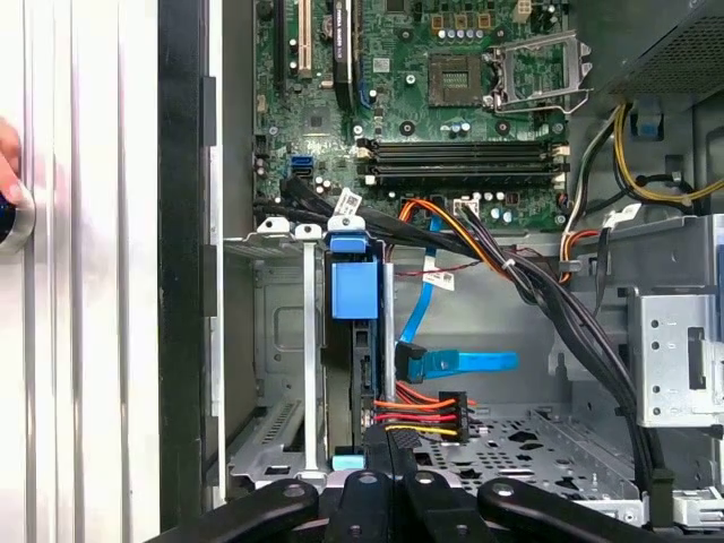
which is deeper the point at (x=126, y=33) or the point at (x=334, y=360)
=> point at (x=126, y=33)
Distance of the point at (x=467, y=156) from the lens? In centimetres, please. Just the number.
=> 34.3
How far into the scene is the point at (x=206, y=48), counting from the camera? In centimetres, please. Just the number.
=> 20.0
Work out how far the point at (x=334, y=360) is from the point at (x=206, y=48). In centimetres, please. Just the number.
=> 15.4
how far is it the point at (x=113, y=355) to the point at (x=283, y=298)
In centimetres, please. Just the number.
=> 15.1
